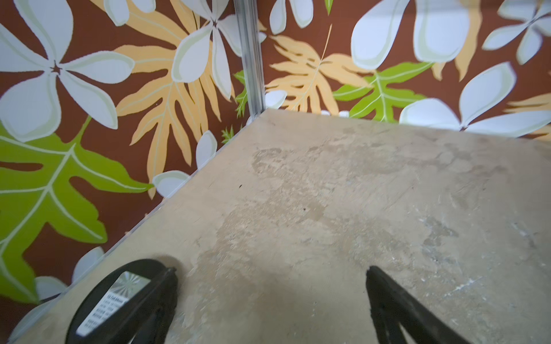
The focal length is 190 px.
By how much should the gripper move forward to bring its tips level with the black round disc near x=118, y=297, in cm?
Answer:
4.4cm
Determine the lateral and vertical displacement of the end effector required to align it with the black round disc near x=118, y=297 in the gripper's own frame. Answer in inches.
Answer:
5.5in left, 3.5in down
